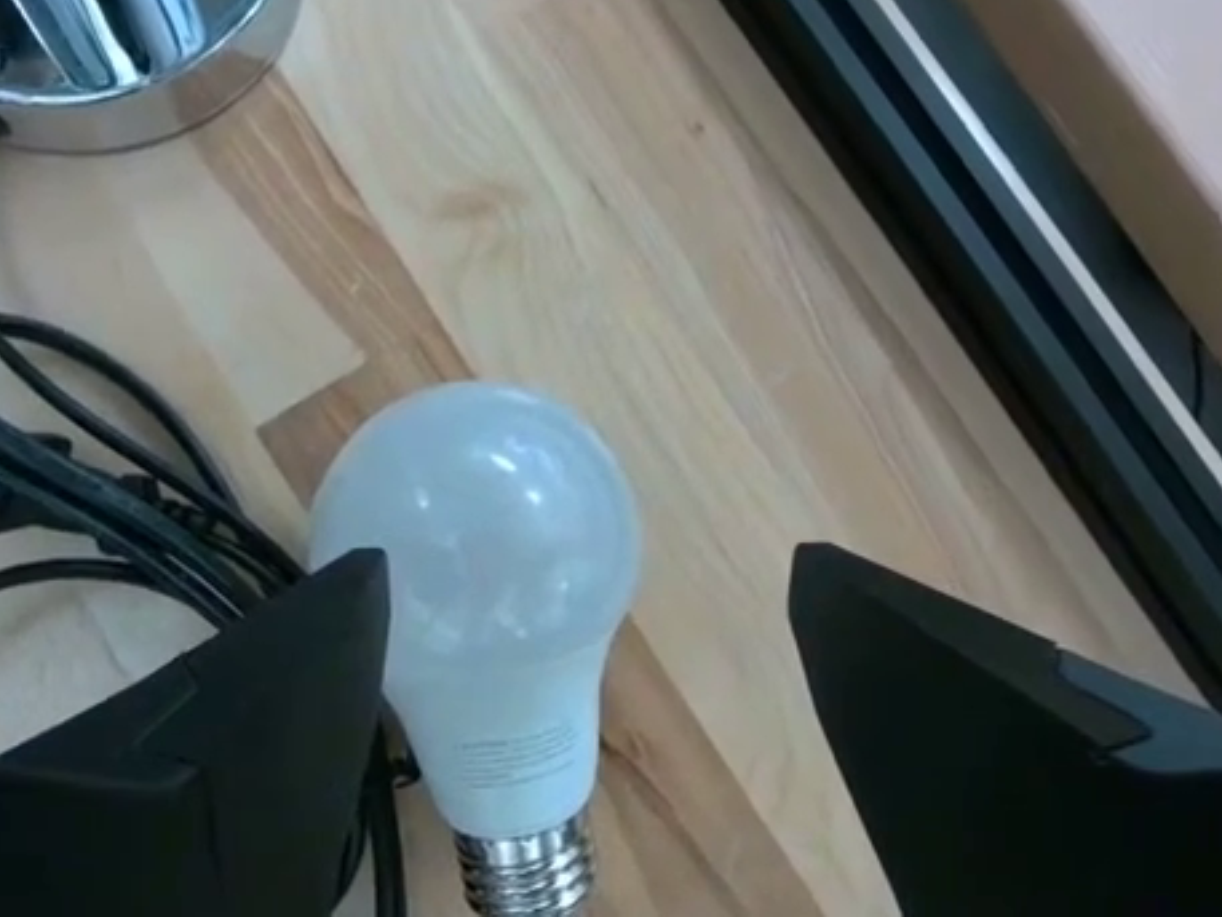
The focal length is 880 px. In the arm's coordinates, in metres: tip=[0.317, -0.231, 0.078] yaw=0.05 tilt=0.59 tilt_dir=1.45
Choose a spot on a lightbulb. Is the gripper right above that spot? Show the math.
Lightbulb: pixel (482, 568)
Where the gripper would land: (576, 587)
Offset right in the image ~ -0.015 m
Offset up in the image ~ 0.003 m
Image right, in the arm's axes = (cos(yaw), sin(yaw)) = (cos(0.05), sin(0.05)) = (0.999, 0.050)
Image up, in the arm's axes = (-sin(yaw), cos(yaw)) = (-0.050, 0.999)
Move = offset right * image right + offset up * image up = -0.015 * (0.999, 0.050) + 0.003 * (-0.050, 0.999) = (-0.015, 0.002) m
Target = tip + move = (0.317, -0.231) + (-0.015, 0.002) = (0.302, -0.229) m
Length of the move = sqrt((-0.015)**2 + 0.002**2) = 0.015 m
Lined up (within 0.02 m)? 0.015 < 0.02, so yes
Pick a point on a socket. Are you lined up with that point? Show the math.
Socket: pixel (78, 33)
Where the gripper would land: (576, 587)
Offset right in the image ~ -0.097 m
Offset up in the image ~ 0.110 m
Image right, in the arm's axes = (cos(yaw), sin(yaw)) = (cos(0.05), sin(0.05)) = (0.999, 0.050)
Image up, in the arm's axes = (-sin(yaw), cos(yaw)) = (-0.050, 0.999)
Move = offset right * image right + offset up * image up = -0.097 * (0.999, 0.050) + 0.110 * (-0.050, 0.999) = (-0.102, 0.105) m
Target = tip + move = (0.317, -0.231) + (-0.102, 0.105) = (0.215, -0.126) m
Length of the move = sqrt((-0.102)**2 + 0.105**2) = 0.146 m
Lined up (within 0.02 m)? 0.146 >= 0.02, so no
